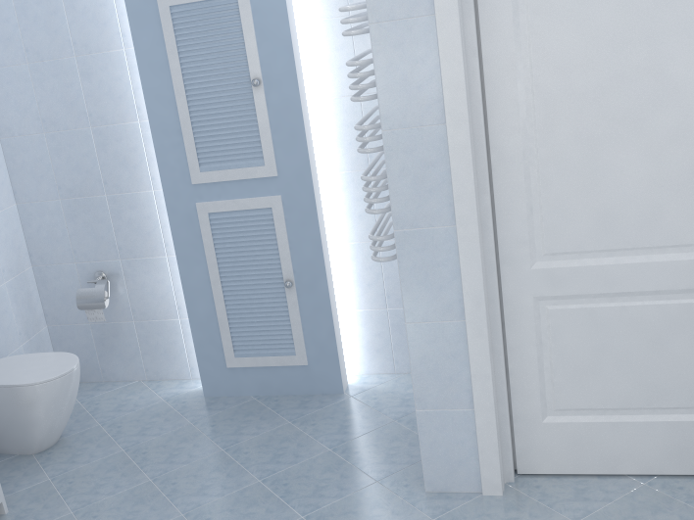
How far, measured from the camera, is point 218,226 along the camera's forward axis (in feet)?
12.7

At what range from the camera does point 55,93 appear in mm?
4047

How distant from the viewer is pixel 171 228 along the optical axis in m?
3.94

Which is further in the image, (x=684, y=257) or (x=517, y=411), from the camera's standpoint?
(x=517, y=411)

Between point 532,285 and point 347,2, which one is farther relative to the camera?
point 347,2

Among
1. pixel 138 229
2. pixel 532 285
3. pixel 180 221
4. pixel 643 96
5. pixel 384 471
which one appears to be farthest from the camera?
pixel 138 229

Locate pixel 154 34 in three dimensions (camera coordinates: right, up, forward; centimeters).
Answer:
(-82, 96, 366)

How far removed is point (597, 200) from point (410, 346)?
0.78 m

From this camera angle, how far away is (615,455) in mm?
3121

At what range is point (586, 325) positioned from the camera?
299cm

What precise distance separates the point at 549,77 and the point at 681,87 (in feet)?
1.27

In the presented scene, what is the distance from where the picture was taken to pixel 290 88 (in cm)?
362

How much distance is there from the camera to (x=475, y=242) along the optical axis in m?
2.83

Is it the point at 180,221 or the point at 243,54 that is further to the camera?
the point at 180,221

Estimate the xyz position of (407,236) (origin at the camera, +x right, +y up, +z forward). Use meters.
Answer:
(0.20, 0.08, 2.89)

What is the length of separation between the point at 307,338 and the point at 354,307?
283 millimetres

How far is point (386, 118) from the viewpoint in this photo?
2775 millimetres

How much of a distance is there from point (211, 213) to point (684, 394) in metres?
2.06

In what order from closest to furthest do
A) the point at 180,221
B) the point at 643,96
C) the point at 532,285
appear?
1. the point at 643,96
2. the point at 532,285
3. the point at 180,221

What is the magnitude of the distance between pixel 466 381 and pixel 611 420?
532 mm

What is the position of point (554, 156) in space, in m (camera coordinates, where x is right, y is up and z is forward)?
(0.66, 0.33, 2.83)

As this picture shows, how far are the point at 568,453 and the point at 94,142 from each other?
8.31 ft

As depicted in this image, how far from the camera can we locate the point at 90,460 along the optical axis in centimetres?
372
